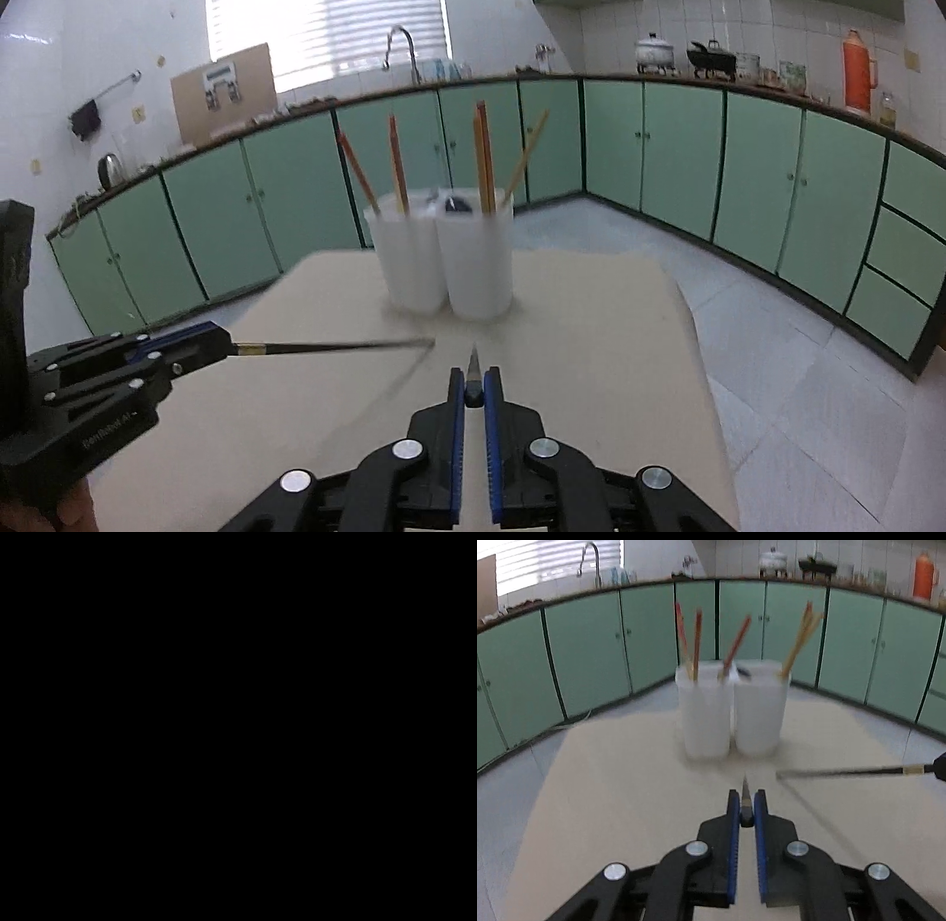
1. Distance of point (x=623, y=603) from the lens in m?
1.397m.
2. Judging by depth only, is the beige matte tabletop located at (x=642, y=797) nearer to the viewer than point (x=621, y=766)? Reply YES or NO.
YES.
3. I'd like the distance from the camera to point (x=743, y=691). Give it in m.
0.328m.
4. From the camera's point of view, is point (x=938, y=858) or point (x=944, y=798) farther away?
Point (x=944, y=798).
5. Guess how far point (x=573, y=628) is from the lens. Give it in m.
1.253m.
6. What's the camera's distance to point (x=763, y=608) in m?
1.702m.
